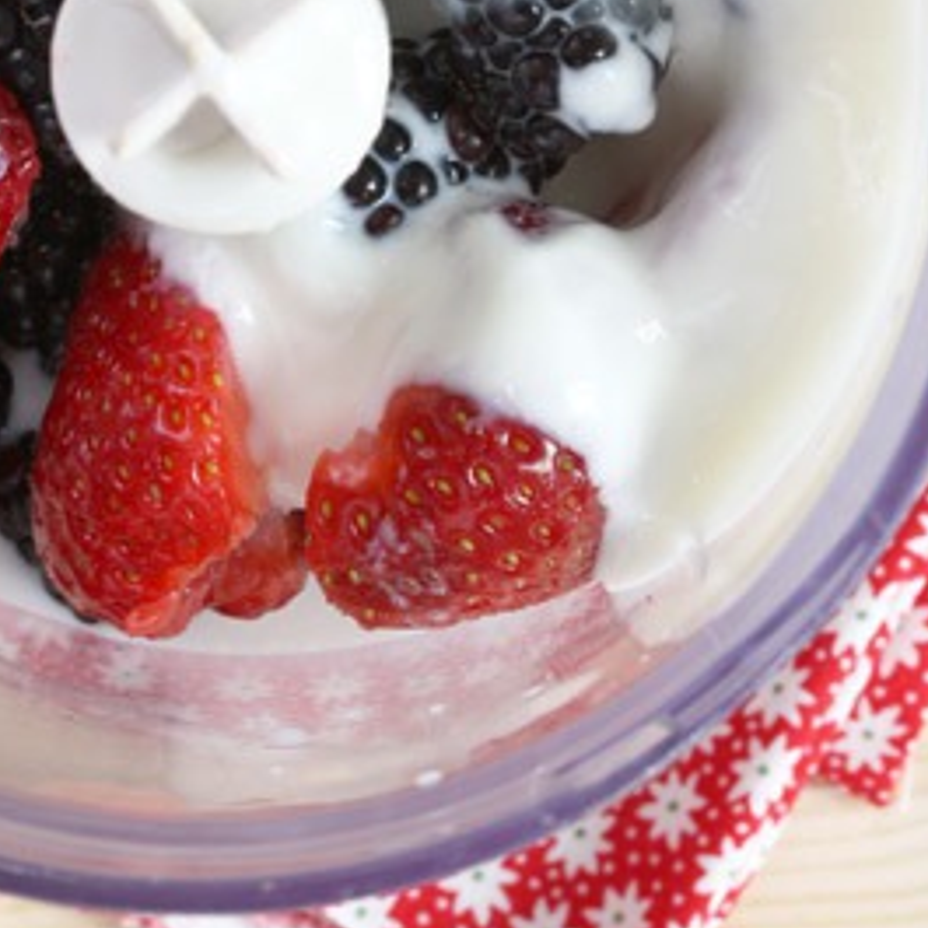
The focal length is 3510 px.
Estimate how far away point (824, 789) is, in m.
0.345
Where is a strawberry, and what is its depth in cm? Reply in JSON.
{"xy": [152, 460], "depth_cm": 28.5}
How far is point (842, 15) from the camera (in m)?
0.286
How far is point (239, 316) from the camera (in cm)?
29.1
